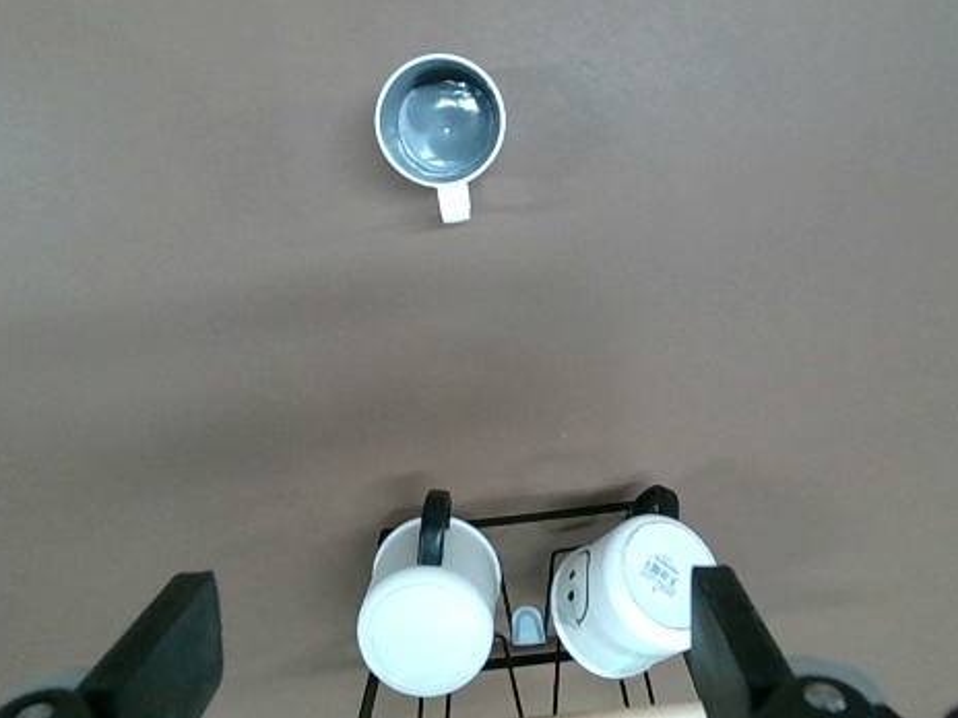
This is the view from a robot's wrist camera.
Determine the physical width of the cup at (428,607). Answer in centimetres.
That'd be about 8.3 centimetres.
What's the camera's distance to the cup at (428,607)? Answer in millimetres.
Close to 499 millimetres.
